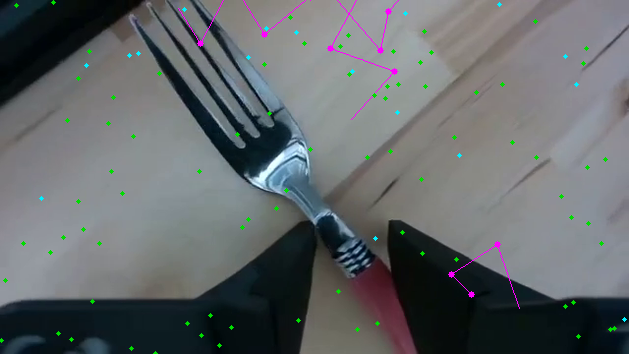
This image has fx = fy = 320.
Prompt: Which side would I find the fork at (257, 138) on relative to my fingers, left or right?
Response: Left.

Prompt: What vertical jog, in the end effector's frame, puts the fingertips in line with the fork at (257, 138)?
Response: Up: 34 millimetres.

